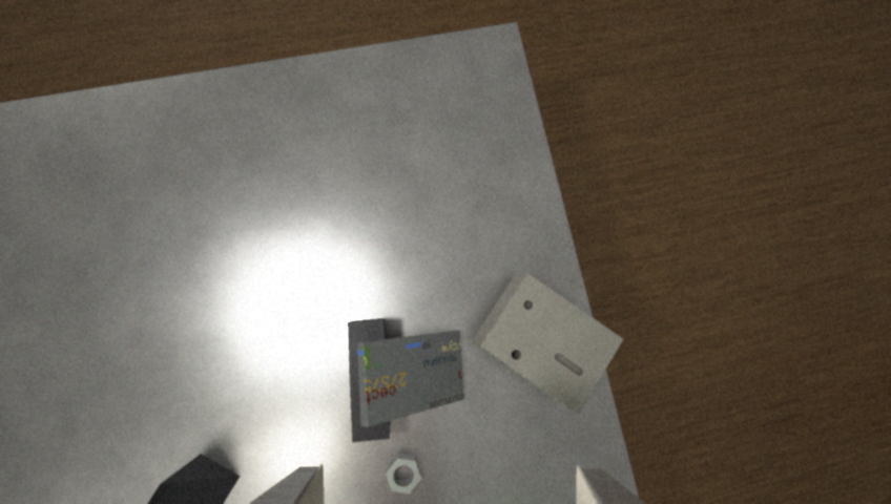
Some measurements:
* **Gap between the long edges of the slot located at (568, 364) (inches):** 0.3 inches
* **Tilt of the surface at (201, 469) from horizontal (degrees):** 90°
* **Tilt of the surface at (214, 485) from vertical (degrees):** 30°
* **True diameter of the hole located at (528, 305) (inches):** 0.4 inches
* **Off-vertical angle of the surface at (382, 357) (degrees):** 52°
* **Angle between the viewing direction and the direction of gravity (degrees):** 9°
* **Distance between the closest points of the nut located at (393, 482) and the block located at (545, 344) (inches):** 5.2 inches
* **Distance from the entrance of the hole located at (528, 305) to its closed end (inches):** 0.5 inches
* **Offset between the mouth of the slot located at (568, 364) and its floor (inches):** 0.3 inches
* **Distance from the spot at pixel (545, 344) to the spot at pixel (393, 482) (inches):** 8.2 inches
